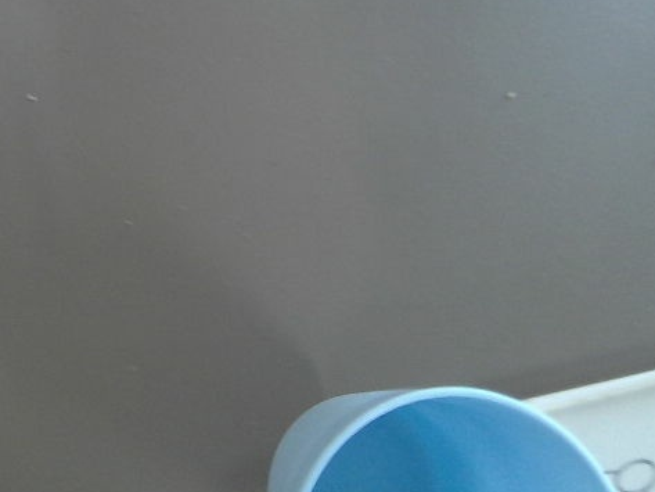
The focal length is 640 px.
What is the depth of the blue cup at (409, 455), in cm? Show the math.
Physical size ≈ 9.7 cm
Edges: (276, 455), (590, 455)
Size in the image = 590 - 276 = 314 px
Distance from the camera = focal length * physical size / size in the image = 640 * 9.7 / 314 = 19.8 cm
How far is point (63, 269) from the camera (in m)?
0.232
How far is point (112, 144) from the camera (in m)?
0.244
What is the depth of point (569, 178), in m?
0.277
